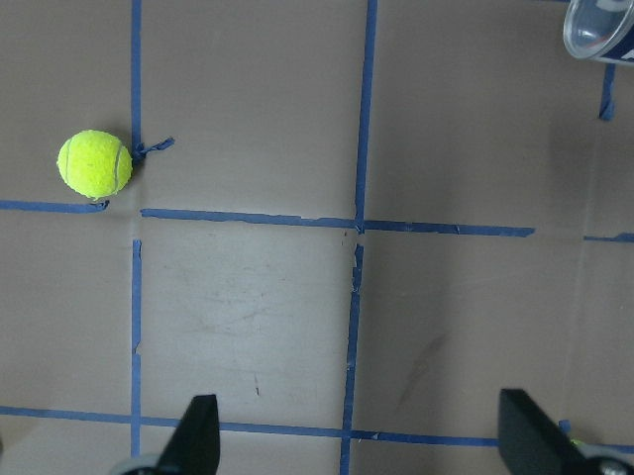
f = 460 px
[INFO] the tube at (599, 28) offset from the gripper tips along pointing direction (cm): 26
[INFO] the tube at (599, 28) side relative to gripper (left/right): right
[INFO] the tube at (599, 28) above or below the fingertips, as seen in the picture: above
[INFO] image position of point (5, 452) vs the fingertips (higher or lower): lower
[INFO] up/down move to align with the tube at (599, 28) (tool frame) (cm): 22 up
